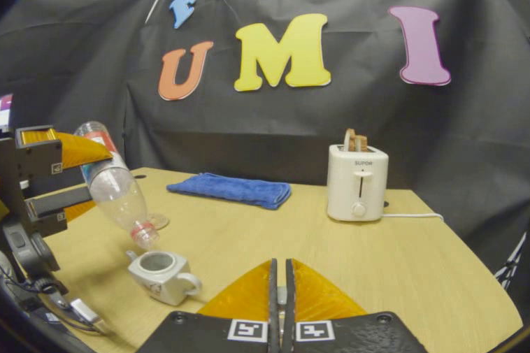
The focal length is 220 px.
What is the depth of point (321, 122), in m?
0.667
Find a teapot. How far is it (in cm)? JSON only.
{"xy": [159, 275], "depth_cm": 17.6}
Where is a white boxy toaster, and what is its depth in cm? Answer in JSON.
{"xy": [356, 182], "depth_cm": 42.8}
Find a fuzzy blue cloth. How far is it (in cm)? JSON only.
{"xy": [229, 189], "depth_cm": 61.6}
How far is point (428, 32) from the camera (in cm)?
43.0
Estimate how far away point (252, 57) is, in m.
0.742
